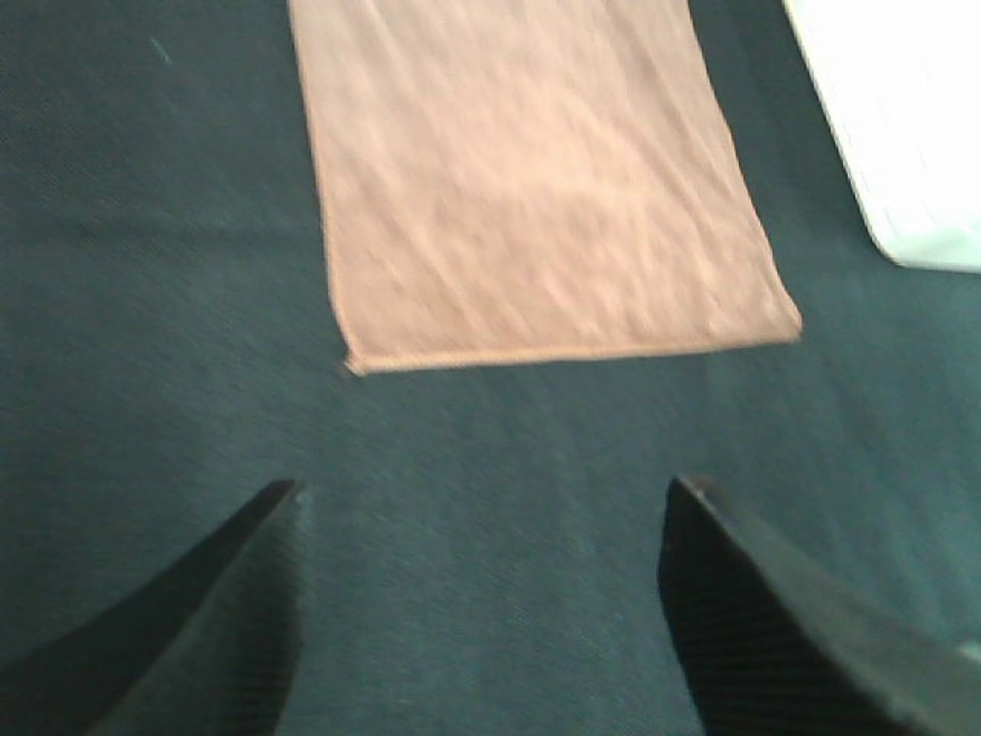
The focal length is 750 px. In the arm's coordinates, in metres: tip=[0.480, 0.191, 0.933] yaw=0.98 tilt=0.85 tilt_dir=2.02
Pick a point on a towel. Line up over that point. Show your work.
Towel: pixel (521, 184)
Going straight down, the gripper lands at: (199, 574)
Error right in the picture ≈ 0.155 m
Error up in the picture ≈ 0.225 m
Picture right, in the arm's axes = (cos(yaw), sin(yaw)) = (cos(0.98), sin(0.98)) = (0.557, 0.830)
Picture up, in the arm's axes = (-sin(yaw), cos(yaw)) = (-0.830, 0.557)
Move = error right * picture right + error up * picture up = 0.155 * (0.557, 0.830) + 0.225 * (-0.830, 0.557) = (-0.100, 0.254) m
Target = tip + move = (0.480, 0.191) + (-0.100, 0.254) = (0.380, 0.445) m
Distance to move = sqrt((-0.100)^2 + 0.254^2) = 0.273 m
Already lined up (within 0.02 m)? 0.273 >= 0.02, so no
